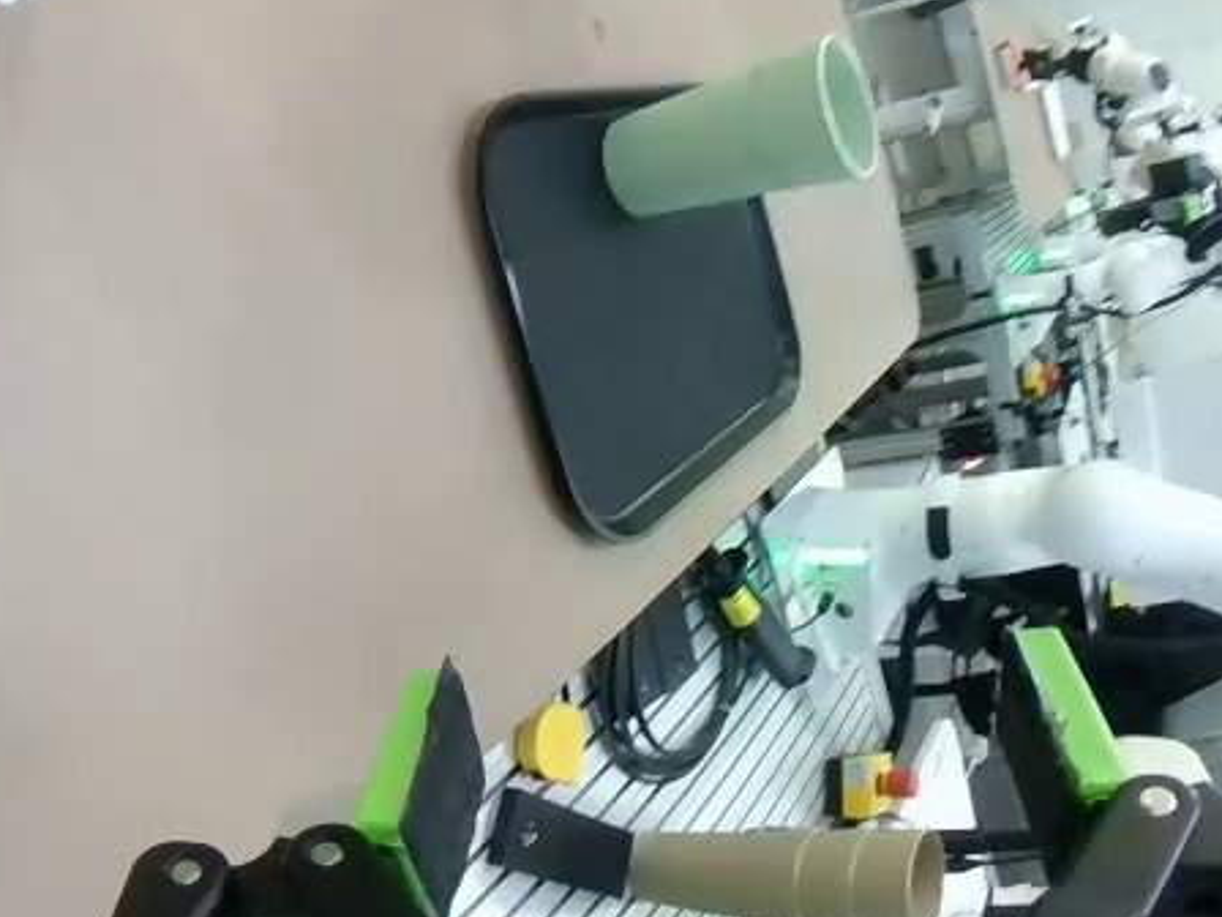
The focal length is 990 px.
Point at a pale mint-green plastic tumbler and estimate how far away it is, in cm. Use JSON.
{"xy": [781, 126], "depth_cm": 55.0}
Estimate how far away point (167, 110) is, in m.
0.341
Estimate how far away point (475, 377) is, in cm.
48.4
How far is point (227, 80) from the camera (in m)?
0.369
